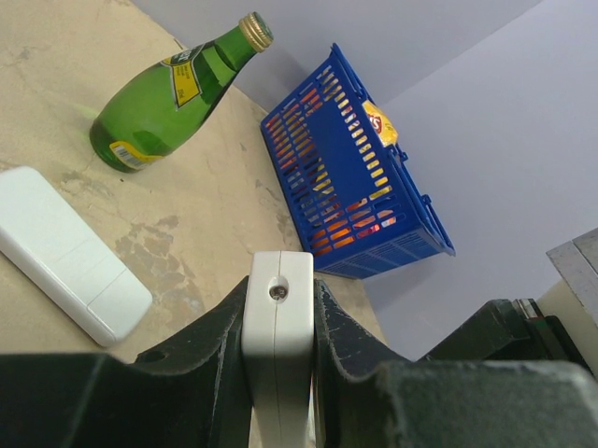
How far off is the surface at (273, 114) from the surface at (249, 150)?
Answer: 0.125 m
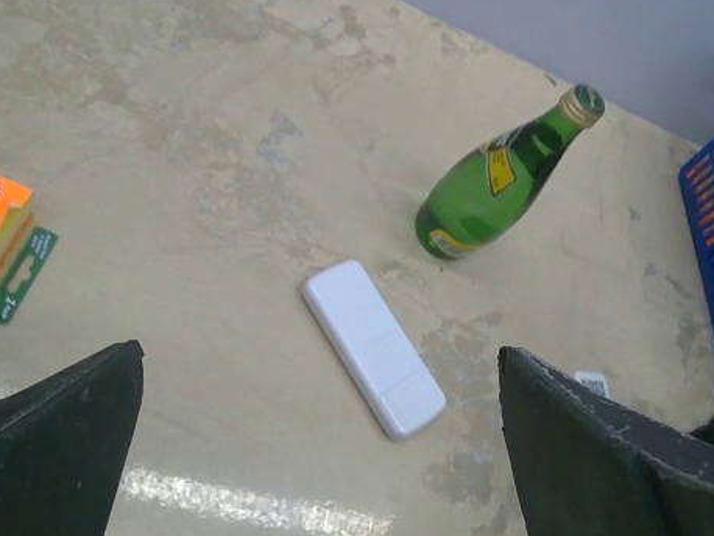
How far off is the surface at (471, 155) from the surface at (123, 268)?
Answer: 0.268 m
